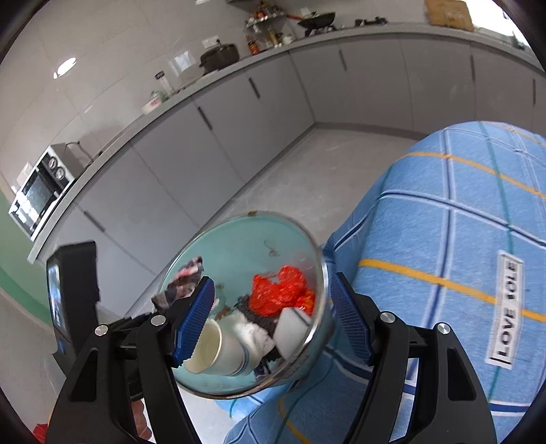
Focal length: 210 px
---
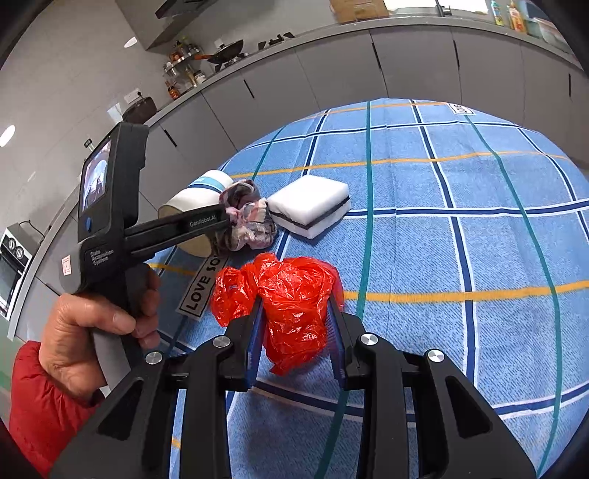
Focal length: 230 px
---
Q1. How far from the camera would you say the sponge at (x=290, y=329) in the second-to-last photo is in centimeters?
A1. 23.4

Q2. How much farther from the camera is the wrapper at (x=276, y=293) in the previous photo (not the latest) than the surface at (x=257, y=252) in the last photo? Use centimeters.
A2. 7.7

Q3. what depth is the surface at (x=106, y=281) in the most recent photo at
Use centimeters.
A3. 10.5

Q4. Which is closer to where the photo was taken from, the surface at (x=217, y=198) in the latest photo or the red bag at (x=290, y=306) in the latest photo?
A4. red bag at (x=290, y=306) in the latest photo

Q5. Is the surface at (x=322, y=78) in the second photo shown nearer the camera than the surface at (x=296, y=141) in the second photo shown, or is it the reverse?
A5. surface at (x=296, y=141) in the second photo shown

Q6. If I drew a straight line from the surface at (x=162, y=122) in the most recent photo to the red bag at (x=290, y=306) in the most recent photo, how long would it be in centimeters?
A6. 156.3

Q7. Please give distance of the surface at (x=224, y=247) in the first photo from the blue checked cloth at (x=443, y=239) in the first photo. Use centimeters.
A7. 27.5

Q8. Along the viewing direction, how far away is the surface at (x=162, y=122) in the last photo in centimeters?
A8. 115.8

